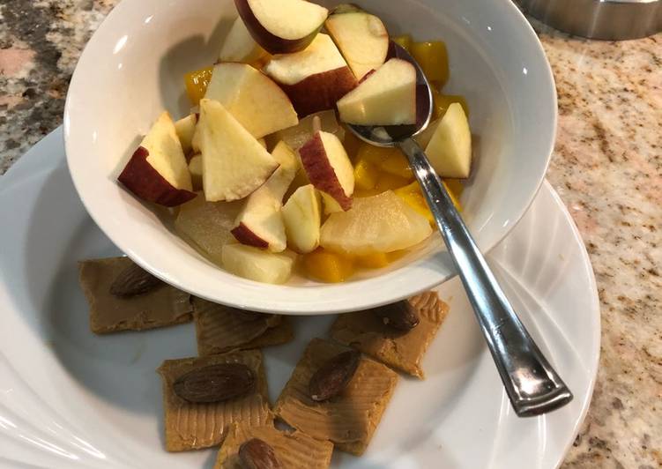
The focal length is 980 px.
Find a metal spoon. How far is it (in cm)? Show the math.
Pixel: (476, 271)
Opposite edges: (391, 41), (545, 412)
Span in the image = √((545 - 391)² + (412 - 41)²) = 402 px
True span ≈ 11.9 cm
Depth = focal length · true span / span in the image = 980 · 11.9 / 402 = 29.0 cm
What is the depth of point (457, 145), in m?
0.338
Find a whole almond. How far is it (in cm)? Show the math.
Pixel: (215, 383)
Opposite edges: (173, 389), (254, 377)
Span in the image = √((254 - 173)² + (389 - 377)²) = 82 px
True span ≈ 2.7 cm
Depth = focal length · true span / span in the image = 980 · 2.7 / 82 = 32.3 cm
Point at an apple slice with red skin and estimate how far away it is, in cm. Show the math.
Pixel: (268, 206)
Opposite edges: (254, 245), (288, 146)
Span in the image = √((288 - 254)² + (245 - 146)²) = 105 px
True span ≈ 3.5 cm
Depth = focal length · true span / span in the image = 980 · 3.5 / 105 = 32.7 cm
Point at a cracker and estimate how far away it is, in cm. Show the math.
Pixel: (341, 408)
Opposite edges: (280, 394), (386, 405)
Span in the image = √((386 - 280)² + (405 - 394)²) = 107 px
True span ≈ 3.5 cm
Depth = focal length · true span / span in the image = 980 · 3.5 / 107 = 32.1 cm
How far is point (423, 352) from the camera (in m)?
0.333
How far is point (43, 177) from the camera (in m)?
0.368
